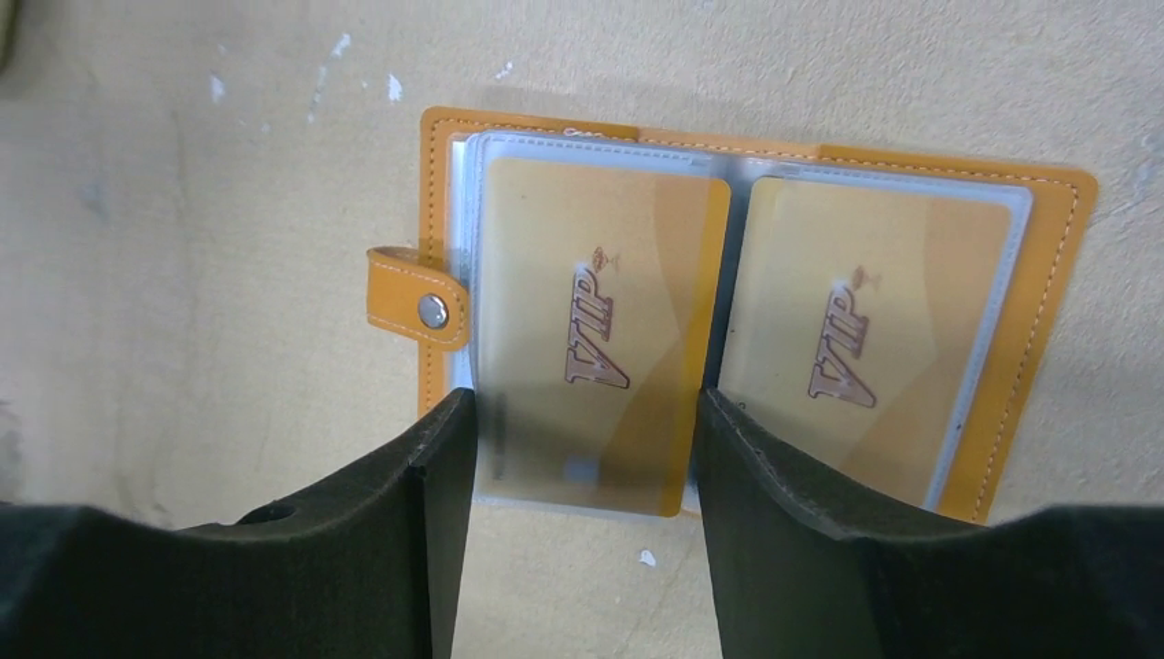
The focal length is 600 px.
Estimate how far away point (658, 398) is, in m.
0.145
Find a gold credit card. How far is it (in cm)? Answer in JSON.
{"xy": [600, 246], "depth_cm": 13.5}
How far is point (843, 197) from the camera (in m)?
0.128
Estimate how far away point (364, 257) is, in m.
0.196
